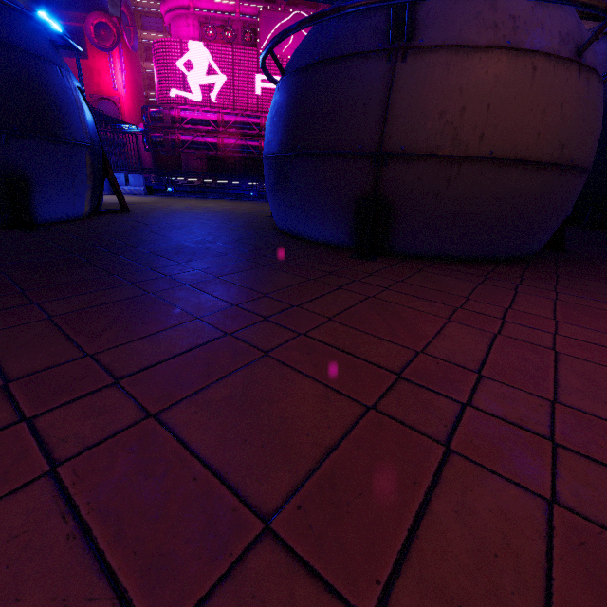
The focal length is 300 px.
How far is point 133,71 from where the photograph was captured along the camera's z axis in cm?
4616

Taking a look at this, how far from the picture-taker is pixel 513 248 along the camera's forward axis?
5828 millimetres

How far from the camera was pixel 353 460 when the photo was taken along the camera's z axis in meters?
1.48

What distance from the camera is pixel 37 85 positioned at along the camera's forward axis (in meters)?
5.98

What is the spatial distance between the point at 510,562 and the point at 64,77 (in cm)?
1019

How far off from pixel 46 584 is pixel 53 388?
3.80 ft

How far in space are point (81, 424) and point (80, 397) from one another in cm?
24

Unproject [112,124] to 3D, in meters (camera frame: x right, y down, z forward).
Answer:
(-23.83, -22.29, 37.84)

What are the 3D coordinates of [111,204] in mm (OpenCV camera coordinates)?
(-6911, -3567, 10922)

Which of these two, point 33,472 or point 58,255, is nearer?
point 33,472

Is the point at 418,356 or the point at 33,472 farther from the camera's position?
the point at 418,356

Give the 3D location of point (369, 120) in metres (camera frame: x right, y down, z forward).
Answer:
(1.08, -2.99, 4.98)

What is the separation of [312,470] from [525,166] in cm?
577

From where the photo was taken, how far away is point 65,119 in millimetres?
6570

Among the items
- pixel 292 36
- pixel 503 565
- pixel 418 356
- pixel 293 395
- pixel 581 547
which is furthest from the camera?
pixel 292 36

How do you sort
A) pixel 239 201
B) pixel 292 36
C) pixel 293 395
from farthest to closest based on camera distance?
pixel 292 36 > pixel 239 201 > pixel 293 395

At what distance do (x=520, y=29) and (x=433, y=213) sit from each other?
9.24 ft

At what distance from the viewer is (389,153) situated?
16.3ft

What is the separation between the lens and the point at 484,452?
157 cm

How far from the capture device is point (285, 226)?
24.0ft

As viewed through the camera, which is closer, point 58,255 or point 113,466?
point 113,466

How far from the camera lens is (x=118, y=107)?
4294cm

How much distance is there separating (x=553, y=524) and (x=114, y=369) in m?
2.47
